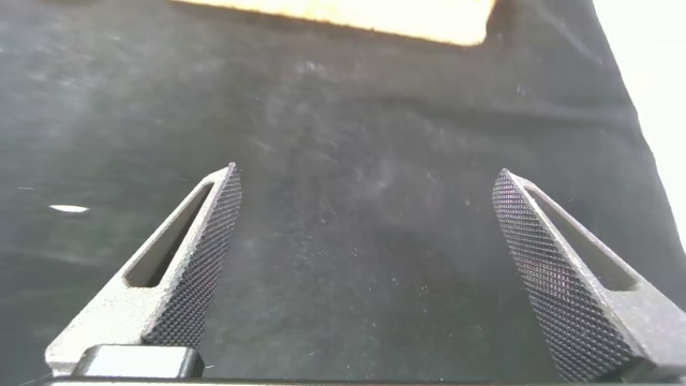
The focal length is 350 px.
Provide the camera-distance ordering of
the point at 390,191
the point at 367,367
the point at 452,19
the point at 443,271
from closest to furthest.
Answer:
the point at 367,367 → the point at 443,271 → the point at 390,191 → the point at 452,19

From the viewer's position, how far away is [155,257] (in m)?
0.091

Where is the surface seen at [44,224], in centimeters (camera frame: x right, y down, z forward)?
(-22.6, 2.1, 26.3)

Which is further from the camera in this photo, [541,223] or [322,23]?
[322,23]

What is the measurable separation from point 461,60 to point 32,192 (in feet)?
1.367

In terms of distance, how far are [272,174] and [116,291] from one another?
0.218 m

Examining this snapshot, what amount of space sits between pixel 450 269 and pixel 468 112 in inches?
6.49

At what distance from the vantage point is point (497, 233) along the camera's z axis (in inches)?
10.69

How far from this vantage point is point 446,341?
22.9 centimetres

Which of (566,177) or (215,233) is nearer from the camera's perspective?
(215,233)

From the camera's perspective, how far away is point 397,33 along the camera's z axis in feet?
1.295

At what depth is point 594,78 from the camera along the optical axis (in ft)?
1.209

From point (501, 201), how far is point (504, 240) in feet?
0.520

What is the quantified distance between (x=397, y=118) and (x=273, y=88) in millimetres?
125

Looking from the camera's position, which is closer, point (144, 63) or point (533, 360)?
point (533, 360)

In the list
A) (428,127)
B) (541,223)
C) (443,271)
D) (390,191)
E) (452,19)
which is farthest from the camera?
(452,19)

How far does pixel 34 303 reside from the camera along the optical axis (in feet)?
0.766

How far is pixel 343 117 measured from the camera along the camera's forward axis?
0.328m

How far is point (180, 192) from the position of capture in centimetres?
28.2

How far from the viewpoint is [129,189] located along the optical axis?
28.2 centimetres

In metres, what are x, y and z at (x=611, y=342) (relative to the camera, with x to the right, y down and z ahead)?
(0.059, 0.031, 0.074)

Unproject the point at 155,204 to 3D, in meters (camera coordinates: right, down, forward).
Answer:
(-0.148, 0.006, 0.277)

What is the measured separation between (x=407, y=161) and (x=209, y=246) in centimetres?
22.9
